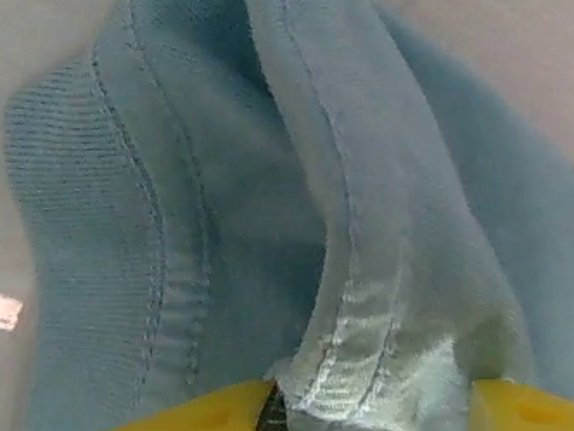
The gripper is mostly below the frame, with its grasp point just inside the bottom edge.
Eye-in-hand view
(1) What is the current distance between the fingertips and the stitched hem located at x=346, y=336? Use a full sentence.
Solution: From the fingertips, the distance to the stitched hem located at x=346, y=336 comes to 0.016 meters.
